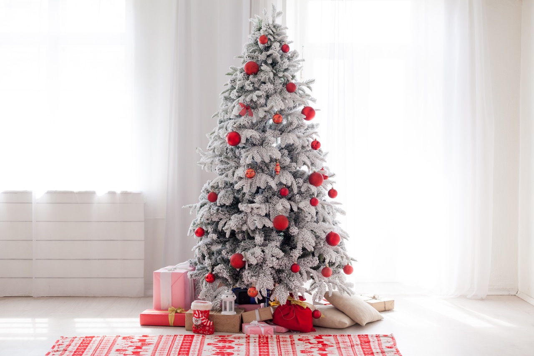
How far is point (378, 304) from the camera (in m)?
3.17
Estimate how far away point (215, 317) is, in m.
2.73
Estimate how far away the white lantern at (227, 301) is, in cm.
277.3
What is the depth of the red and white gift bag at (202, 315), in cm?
267.6
